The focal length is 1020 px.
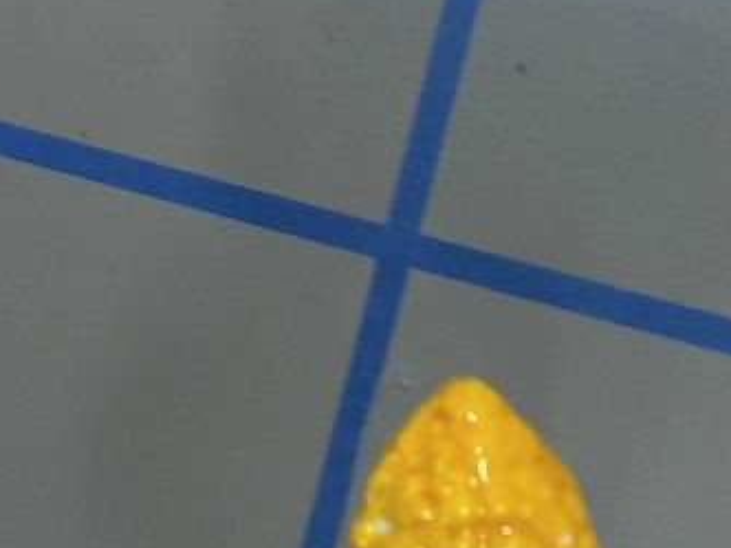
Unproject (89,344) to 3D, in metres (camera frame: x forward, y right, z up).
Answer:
(0.307, -0.083, -0.021)

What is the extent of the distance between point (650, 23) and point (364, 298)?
111 mm

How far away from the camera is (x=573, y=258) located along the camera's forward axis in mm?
286

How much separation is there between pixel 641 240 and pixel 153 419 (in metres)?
0.152

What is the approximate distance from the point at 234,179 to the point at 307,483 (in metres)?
0.092

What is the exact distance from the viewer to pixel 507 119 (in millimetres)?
287

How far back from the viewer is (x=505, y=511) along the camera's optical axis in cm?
17.6

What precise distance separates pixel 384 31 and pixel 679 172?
0.092 metres

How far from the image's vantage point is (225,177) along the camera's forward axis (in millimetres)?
299

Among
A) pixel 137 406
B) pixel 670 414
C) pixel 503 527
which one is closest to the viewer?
pixel 503 527

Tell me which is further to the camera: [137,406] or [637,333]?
[137,406]

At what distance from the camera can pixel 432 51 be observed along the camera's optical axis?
0.948ft

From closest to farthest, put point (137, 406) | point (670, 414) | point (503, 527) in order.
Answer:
point (503, 527) < point (670, 414) < point (137, 406)

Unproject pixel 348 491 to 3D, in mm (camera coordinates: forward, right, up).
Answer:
(298, -5, -64)

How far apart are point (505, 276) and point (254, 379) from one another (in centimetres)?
8.0

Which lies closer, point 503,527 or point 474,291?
point 503,527

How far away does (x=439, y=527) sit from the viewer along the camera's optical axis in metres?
0.176

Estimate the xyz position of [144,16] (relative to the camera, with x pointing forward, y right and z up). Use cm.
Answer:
(30.0, -6.5, 7.5)

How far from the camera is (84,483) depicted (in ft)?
1.014

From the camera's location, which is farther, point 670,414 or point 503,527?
point 670,414

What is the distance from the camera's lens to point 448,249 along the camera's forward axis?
0.291 m

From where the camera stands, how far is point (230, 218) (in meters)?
0.299

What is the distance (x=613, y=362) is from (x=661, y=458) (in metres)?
0.031
